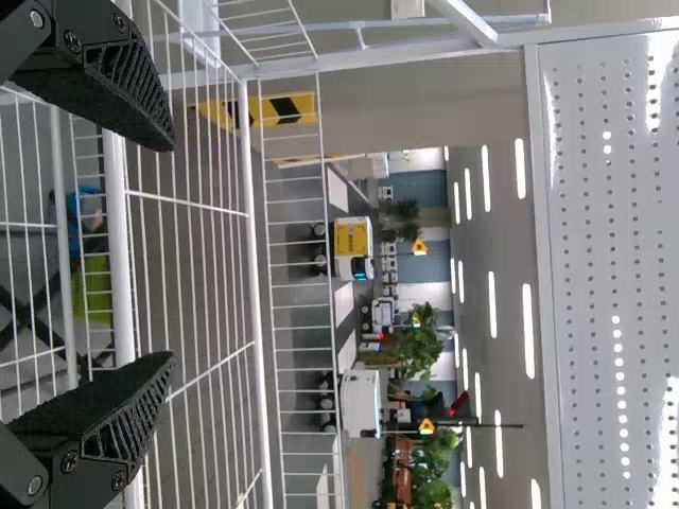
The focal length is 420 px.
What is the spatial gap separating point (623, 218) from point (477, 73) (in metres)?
1.158

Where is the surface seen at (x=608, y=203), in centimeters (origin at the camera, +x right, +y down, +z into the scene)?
(30.4, -5.3, 46.6)

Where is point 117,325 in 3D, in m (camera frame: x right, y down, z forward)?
(-0.150, 0.051, 0.281)

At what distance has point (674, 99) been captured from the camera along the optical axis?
456mm

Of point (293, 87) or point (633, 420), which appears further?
point (293, 87)

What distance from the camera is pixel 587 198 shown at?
1.538 ft

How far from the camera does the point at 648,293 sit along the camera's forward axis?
18.22 inches

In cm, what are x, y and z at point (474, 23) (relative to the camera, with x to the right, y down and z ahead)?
(14.1, -23.5, 42.8)

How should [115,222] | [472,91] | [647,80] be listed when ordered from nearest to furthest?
[115,222] < [647,80] < [472,91]

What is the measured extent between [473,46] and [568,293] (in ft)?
1.008

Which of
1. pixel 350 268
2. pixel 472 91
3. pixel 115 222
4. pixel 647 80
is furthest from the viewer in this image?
pixel 350 268

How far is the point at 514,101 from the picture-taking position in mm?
1565

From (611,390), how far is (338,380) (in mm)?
4575

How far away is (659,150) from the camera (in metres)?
0.458

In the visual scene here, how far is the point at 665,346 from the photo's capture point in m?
0.465

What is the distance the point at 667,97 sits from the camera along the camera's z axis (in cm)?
45.6

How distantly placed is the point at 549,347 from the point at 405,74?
4.134 ft

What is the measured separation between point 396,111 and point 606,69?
3.857ft

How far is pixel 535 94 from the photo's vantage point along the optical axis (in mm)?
475

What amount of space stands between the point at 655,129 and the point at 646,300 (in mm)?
192

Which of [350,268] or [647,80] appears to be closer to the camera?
[647,80]

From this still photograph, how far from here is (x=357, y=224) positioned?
4.818m

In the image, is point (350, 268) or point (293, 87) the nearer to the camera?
point (293, 87)
